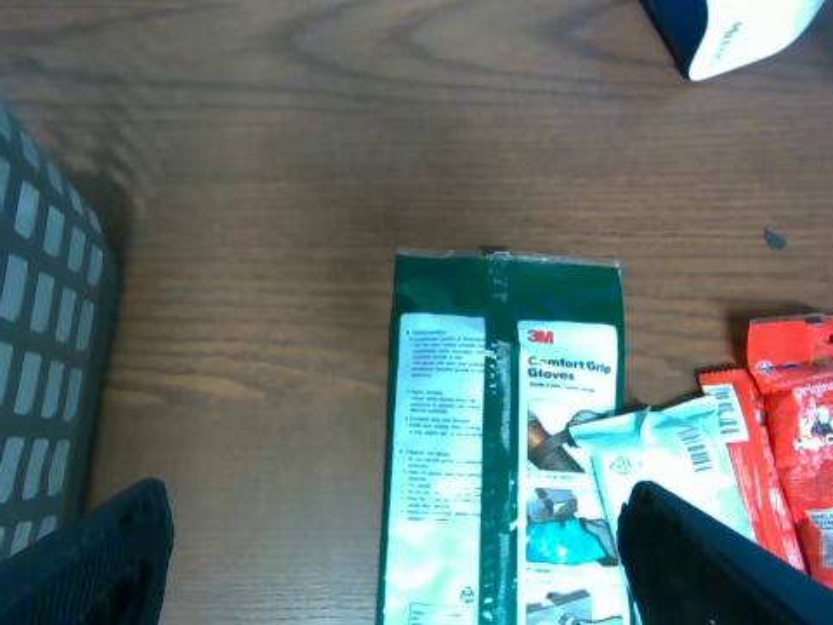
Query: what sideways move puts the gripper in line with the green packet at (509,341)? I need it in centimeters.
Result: right by 7.0 centimeters
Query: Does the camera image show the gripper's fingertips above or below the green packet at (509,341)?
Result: below
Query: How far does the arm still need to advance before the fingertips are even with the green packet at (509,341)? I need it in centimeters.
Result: roughly 22.1 centimeters
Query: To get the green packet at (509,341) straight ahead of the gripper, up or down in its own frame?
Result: down
